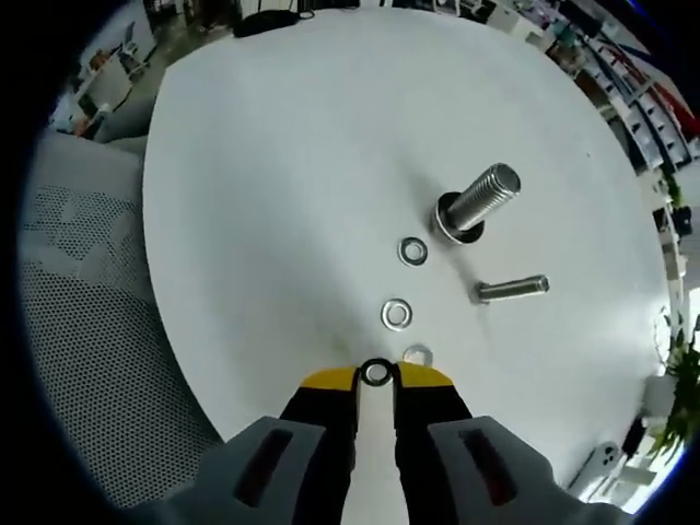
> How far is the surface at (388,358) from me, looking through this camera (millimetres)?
132 millimetres
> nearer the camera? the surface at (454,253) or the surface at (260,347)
the surface at (260,347)
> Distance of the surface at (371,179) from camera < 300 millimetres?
yes
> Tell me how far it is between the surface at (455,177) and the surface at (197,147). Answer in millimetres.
221 millimetres
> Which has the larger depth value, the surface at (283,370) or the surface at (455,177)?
the surface at (455,177)
